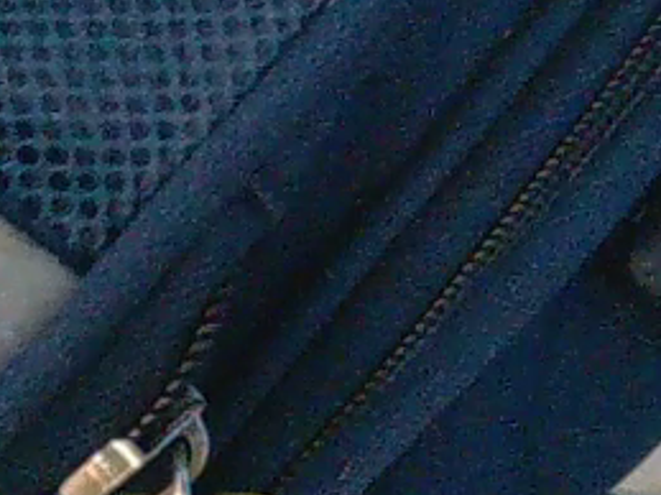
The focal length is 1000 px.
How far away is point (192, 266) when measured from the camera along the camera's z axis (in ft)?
0.291

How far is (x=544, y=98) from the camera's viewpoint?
0.354 ft

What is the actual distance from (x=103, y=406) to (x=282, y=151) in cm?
2.8

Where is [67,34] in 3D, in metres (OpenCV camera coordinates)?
(-0.023, -0.019, 0.085)

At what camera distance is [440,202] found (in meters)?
0.106

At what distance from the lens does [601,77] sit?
10.8 centimetres

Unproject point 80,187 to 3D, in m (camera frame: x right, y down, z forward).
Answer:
(-0.022, -0.005, 0.085)

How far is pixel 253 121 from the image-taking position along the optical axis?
3.38 inches

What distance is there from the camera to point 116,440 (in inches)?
3.43

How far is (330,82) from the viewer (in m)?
0.088

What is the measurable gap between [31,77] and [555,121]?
5.4 centimetres

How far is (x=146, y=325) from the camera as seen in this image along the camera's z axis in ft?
0.288

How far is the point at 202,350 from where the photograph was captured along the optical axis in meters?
0.094

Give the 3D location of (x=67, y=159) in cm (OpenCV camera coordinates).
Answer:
(-2.3, -0.8, 8.5)
